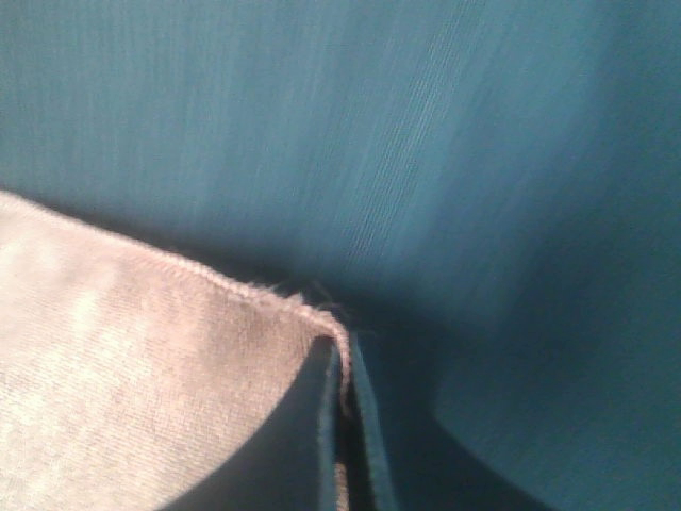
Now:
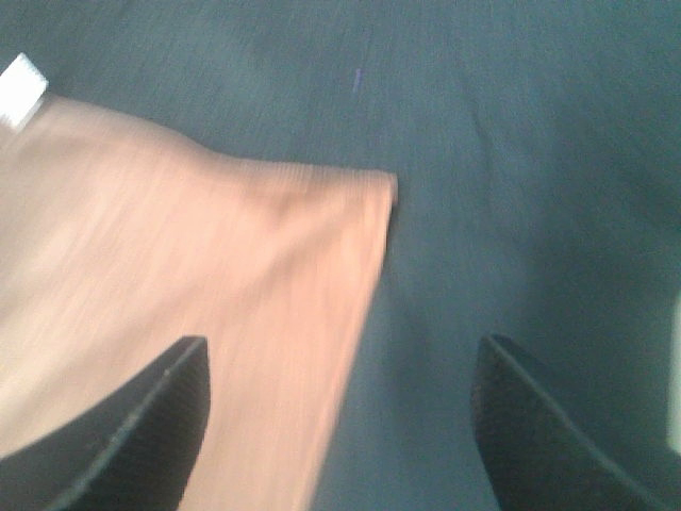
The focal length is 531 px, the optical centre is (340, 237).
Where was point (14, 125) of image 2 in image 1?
out of view
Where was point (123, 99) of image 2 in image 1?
out of view
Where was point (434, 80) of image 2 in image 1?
out of view
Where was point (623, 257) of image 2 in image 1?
out of view
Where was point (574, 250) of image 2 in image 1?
out of view
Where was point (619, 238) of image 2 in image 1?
out of view
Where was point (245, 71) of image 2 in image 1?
out of view
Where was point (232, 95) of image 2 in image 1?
out of view
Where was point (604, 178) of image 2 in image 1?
out of view
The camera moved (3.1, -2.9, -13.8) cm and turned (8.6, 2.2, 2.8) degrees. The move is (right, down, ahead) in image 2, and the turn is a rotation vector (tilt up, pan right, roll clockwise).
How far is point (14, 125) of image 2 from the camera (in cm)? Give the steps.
In image 1: out of view, so can't triangulate
Depth ≈ 36.8 cm
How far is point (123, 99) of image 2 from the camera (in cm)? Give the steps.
In image 1: out of view, so can't triangulate
Depth ≈ 36.6 cm
